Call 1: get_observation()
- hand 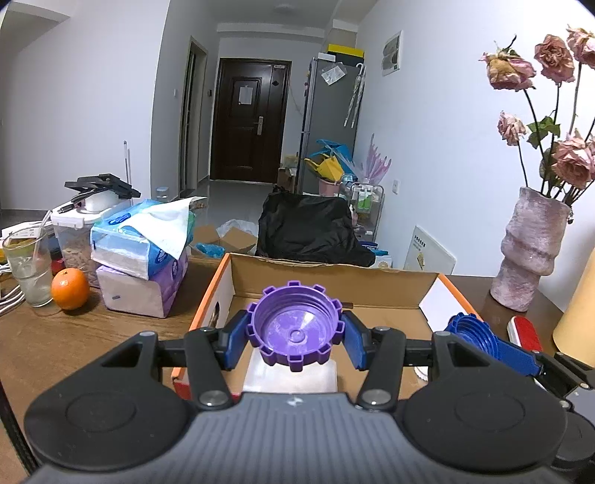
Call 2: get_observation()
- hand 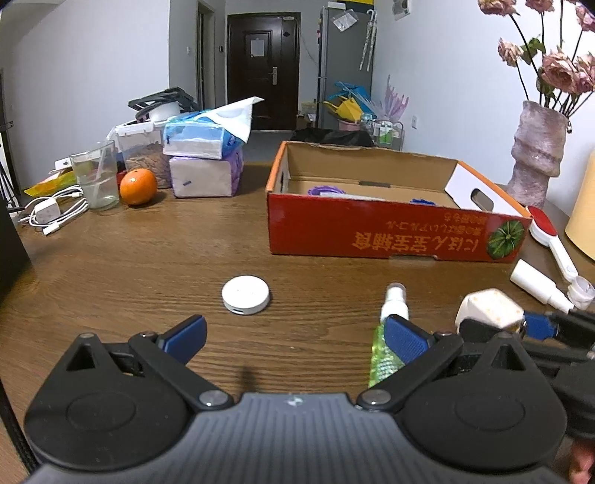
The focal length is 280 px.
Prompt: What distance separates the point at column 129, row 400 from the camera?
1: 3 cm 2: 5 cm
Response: 2

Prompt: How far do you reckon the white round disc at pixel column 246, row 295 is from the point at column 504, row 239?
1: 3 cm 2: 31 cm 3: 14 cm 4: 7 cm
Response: 2

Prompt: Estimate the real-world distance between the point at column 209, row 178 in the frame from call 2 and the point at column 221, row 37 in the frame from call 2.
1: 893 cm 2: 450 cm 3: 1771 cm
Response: 2

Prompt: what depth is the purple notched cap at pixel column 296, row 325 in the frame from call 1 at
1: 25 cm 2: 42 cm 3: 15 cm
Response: 3

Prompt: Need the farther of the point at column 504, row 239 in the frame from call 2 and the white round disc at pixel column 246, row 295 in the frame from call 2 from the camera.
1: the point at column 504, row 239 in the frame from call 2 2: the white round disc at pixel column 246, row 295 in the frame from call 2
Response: 1

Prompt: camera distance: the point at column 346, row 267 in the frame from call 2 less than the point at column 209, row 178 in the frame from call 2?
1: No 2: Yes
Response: 2

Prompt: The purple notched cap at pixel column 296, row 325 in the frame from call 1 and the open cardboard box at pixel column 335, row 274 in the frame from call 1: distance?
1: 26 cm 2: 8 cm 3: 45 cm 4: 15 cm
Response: 1

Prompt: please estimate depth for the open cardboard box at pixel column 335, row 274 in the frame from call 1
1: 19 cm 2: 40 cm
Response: 2

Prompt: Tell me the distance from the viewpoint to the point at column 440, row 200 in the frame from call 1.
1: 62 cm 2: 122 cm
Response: 2

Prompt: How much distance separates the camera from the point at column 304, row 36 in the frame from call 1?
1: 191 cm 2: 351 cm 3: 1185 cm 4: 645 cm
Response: 2

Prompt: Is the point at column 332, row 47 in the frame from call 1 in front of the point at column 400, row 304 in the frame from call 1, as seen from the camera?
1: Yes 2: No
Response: 2

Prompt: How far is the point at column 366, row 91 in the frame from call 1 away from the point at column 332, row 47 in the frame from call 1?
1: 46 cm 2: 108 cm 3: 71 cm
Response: 3

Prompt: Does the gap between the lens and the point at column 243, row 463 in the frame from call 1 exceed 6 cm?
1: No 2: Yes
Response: 1

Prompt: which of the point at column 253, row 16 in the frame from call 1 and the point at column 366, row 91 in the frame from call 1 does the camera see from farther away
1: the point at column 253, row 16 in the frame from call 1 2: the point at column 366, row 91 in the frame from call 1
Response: 1

